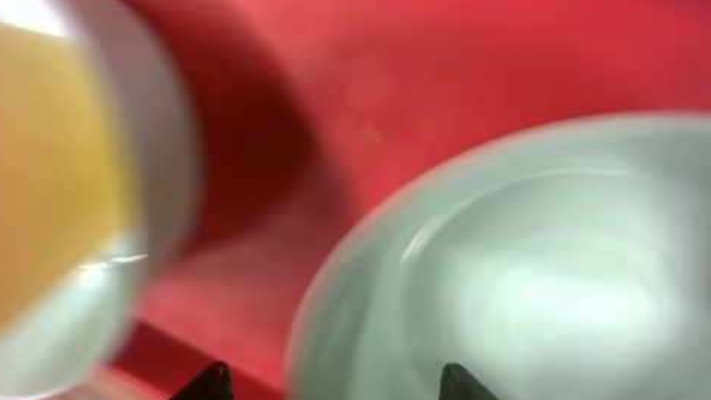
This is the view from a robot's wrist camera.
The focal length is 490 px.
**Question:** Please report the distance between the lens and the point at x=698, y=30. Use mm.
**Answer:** 107 millimeters

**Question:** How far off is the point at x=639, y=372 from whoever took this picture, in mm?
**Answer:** 125 millimeters

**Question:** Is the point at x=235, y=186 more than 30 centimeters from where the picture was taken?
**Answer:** nope

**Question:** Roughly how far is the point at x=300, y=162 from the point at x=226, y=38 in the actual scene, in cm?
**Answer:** 3.8 centimeters

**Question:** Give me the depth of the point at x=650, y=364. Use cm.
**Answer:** 12.3 centimeters

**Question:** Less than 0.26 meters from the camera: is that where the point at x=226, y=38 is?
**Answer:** yep

